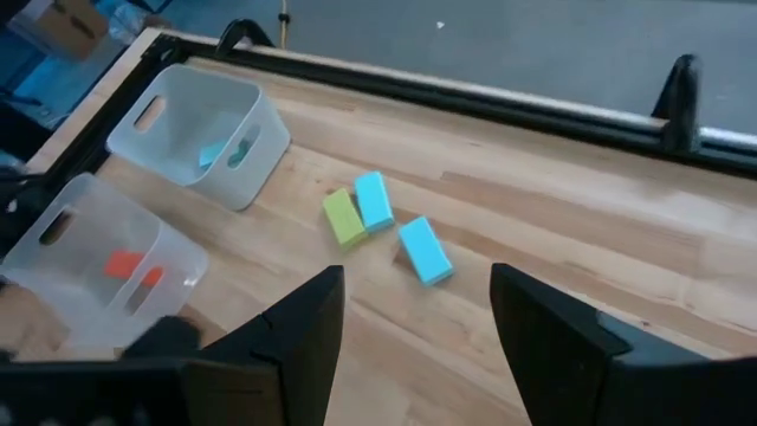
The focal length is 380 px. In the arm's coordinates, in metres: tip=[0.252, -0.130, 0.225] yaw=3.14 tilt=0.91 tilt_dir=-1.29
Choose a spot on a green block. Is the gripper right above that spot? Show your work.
Green block: pixel (343, 218)
Where the gripper would land: (500, 371)
Error right in the picture ≈ -0.135 m
Error up in the picture ≈ 0.152 m
Picture right, in the arm's axes = (cos(yaw), sin(yaw)) = (cos(3.14), sin(3.14)) = (-1.000, 0.002)
Picture up, in the arm's axes = (-sin(yaw), cos(yaw)) = (-0.002, -1.000)
Move = error right * picture right + error up * picture up = -0.135 * (-1.000, 0.002) + 0.152 * (-0.002, -1.000) = (0.135, -0.152) m
Goal = tip + move = (0.252, -0.130) + (0.135, -0.152) = (0.387, -0.282) m
Distance to move = sqrt(0.135^2 + (-0.152)^2) = 0.203 m
Lined up (within 0.02 m)? 0.203 >= 0.02, so no
